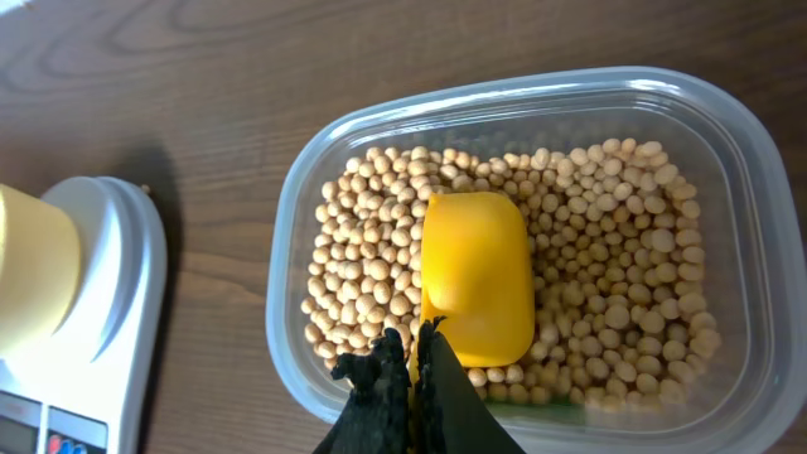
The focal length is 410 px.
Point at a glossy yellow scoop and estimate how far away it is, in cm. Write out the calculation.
Position in the image: (477, 271)
Opposite edges: (477, 193), (477, 366)
Span in the image = 366 - 193 = 173 px
Physical span ≈ 5.6 cm
Distance from the camera = focal length × physical span / span in the image = 410 × 5.6 / 173 = 13.3 cm
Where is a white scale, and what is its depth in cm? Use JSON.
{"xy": [71, 385], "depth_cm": 26.9}
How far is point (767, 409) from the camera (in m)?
0.095
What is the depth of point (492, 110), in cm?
14.0
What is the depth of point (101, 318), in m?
0.251
